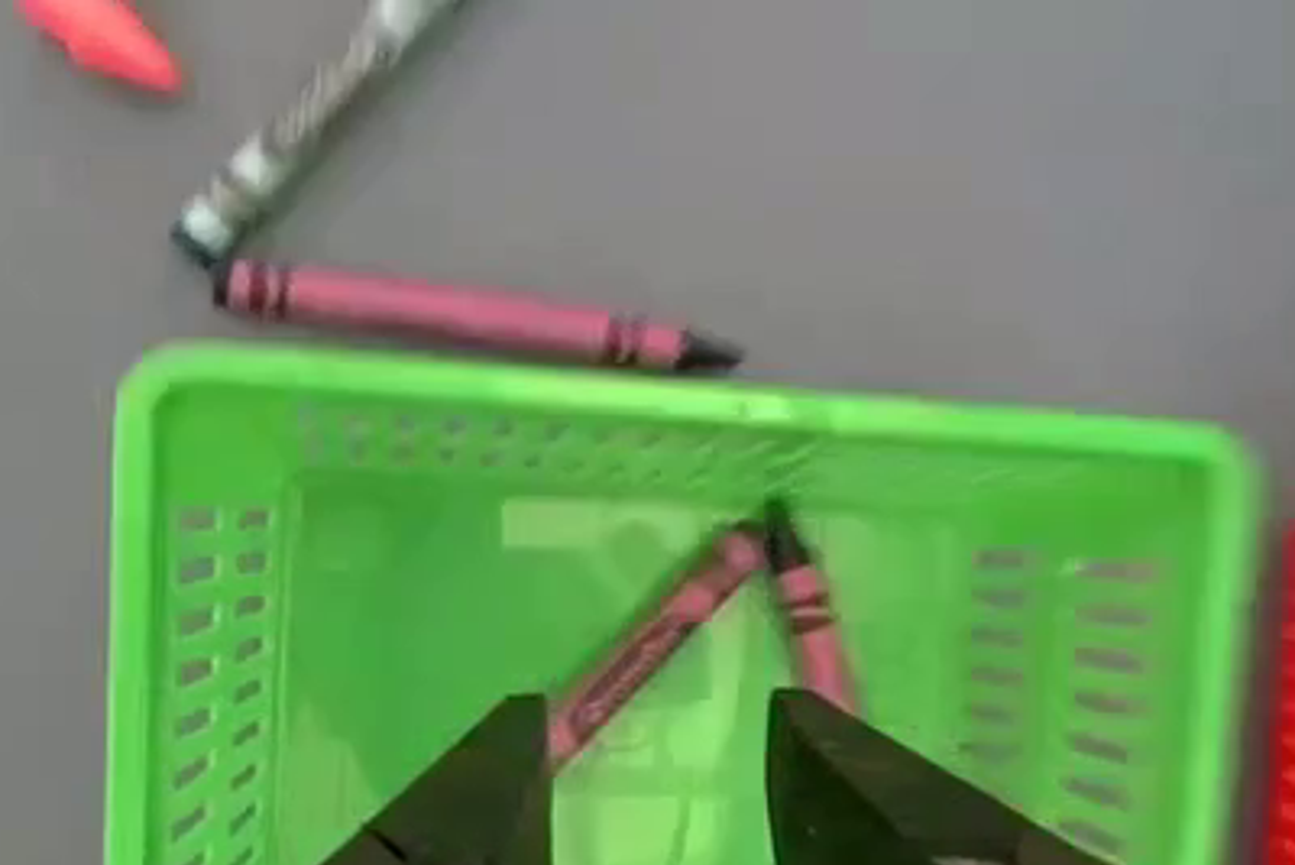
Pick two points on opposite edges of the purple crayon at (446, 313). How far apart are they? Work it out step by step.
True size ≈ 9.1 cm
Edge pixels: (213, 282), (739, 353)
Size in the image = √((739 - 213)² + (353 - 282)²) = 531 px
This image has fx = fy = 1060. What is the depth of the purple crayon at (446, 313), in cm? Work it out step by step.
Distance = focal length · true size / size in the image = 1060 · 9.1 / 531 = 18.2 cm
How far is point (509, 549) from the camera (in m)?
0.187
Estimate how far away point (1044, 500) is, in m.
0.173
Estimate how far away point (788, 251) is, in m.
0.192
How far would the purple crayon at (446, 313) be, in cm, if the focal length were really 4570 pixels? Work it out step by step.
Distance = focal length · true size / size in the image = 4570 · 9.1 / 531 = 78.3 cm
